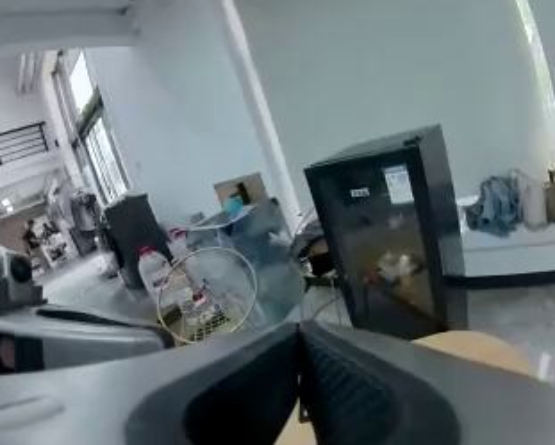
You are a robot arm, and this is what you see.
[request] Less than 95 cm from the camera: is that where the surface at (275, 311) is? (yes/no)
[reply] no
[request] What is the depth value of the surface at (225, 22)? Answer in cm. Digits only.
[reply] 163.5
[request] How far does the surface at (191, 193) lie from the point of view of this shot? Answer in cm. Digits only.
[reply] 261.8
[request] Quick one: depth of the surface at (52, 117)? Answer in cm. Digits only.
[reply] 505.1
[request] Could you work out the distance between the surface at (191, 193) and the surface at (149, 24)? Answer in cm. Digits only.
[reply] 168.1
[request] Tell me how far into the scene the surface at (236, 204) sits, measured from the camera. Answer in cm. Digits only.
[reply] 200.2
